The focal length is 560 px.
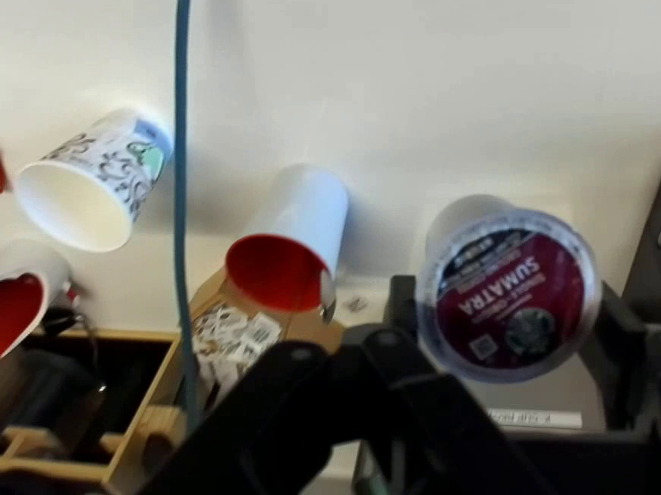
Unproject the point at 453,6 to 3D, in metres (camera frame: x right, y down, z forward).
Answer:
(0.088, -0.172, 0.392)

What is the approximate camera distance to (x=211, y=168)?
547mm

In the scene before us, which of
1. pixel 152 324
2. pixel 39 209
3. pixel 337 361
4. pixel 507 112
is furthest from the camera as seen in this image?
pixel 152 324

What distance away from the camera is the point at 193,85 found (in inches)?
19.23

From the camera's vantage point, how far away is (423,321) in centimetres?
15.8

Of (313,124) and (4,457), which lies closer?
(313,124)

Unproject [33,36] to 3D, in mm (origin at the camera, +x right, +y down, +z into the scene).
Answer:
(-243, -174, 492)

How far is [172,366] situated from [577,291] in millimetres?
628

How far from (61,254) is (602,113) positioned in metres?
0.595

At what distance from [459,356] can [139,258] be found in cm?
56.0

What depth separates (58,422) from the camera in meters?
0.752

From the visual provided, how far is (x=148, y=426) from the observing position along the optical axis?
0.645m

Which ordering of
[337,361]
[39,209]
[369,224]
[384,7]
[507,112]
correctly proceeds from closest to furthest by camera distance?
[337,361] → [384,7] → [507,112] → [39,209] → [369,224]

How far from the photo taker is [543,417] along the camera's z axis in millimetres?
456

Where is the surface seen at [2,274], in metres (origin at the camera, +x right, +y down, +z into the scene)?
(-0.347, 0.029, 0.639)

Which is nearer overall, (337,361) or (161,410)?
(337,361)

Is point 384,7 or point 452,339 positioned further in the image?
point 384,7

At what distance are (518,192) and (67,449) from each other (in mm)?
578

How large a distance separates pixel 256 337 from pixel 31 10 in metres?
0.348

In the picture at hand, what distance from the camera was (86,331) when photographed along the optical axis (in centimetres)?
76.3

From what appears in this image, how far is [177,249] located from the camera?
1.537 ft

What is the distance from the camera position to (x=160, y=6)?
0.447 m

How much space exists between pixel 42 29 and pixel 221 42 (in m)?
0.151
